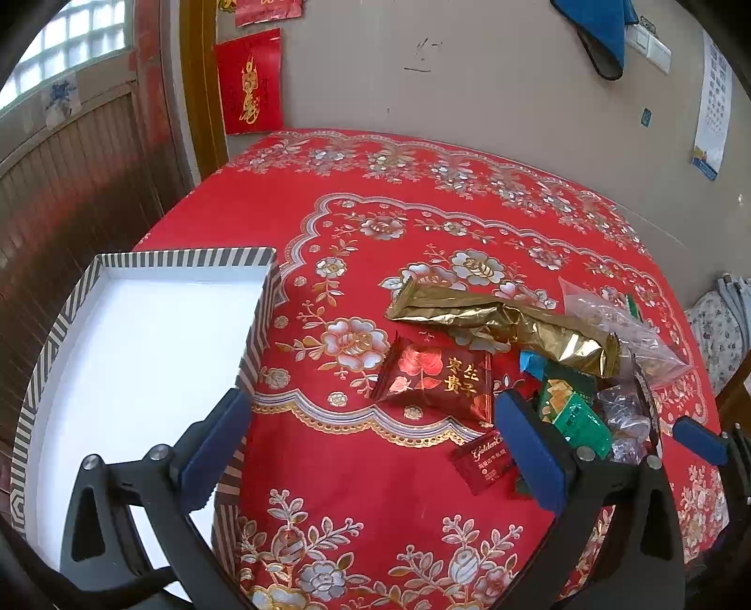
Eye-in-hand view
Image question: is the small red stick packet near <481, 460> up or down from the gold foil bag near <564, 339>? down
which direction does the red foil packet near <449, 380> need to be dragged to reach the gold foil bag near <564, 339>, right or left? right
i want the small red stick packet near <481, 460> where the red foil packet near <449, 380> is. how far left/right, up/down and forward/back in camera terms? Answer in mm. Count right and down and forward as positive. -20, -51, +18
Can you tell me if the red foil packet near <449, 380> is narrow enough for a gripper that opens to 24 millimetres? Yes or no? no
